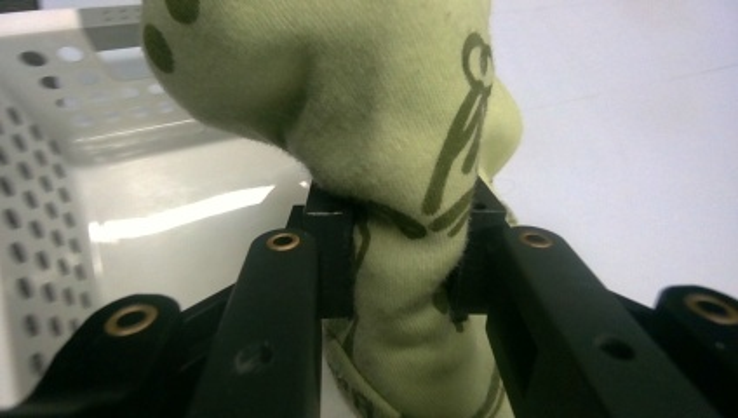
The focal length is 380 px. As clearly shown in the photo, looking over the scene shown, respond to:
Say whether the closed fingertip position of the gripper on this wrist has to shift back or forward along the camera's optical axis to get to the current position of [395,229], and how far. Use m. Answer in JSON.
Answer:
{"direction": "back", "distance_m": 0.024}

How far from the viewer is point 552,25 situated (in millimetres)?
364

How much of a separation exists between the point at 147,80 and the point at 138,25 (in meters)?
0.032

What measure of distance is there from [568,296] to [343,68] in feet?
0.187

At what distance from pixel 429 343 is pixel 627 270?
270 millimetres

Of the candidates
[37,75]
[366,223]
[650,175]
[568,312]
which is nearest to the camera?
[568,312]

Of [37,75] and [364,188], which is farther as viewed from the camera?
[37,75]

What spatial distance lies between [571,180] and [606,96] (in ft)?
0.357

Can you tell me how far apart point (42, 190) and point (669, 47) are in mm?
551

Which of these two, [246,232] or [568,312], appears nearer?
[568,312]

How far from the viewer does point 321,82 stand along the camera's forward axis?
0.073 metres

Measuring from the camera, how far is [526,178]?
0.960 feet

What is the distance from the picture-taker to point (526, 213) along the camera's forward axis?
0.924ft

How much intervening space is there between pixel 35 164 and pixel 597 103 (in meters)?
0.409

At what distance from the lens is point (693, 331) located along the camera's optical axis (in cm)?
6.1

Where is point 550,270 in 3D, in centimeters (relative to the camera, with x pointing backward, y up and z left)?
(-7.2, -1.2, -3.4)

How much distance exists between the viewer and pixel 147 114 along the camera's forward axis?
0.711 feet

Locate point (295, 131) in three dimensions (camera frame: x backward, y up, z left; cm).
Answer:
(-8.4, 1.7, 1.7)

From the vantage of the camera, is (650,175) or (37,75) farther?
(650,175)

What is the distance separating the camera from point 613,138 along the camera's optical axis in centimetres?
33.3

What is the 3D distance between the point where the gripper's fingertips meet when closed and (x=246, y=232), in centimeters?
14.0

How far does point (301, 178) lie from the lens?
0.243 meters

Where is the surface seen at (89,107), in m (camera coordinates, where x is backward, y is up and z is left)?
(-0.199, 0.054, 0.148)

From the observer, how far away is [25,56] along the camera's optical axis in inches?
6.41

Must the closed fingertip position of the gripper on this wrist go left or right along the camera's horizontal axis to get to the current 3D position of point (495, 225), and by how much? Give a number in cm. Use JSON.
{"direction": "right", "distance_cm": 2.5}

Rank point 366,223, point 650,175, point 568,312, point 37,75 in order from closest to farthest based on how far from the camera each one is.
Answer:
1. point 568,312
2. point 366,223
3. point 37,75
4. point 650,175

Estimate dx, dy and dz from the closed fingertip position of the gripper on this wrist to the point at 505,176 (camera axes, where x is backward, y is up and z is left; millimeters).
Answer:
(-179, 20, -99)
